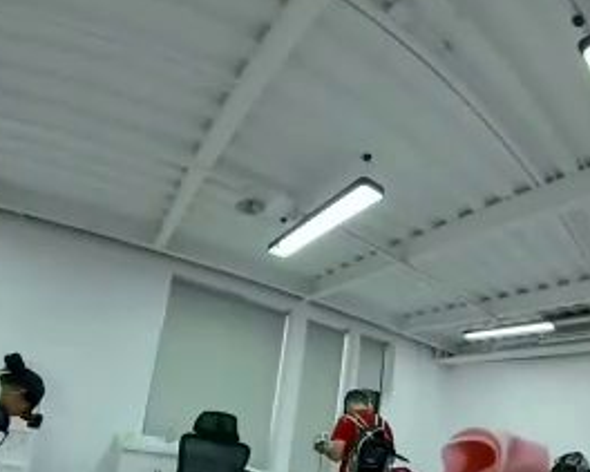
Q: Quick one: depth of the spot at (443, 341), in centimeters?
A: about 505.3 centimeters
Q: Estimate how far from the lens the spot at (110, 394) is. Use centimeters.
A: about 253.9 centimeters
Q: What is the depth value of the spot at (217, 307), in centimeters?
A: about 366.7 centimeters
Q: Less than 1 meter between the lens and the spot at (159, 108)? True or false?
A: false
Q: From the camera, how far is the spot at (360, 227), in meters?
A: about 3.003 meters
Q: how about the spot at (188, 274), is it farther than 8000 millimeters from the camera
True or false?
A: false
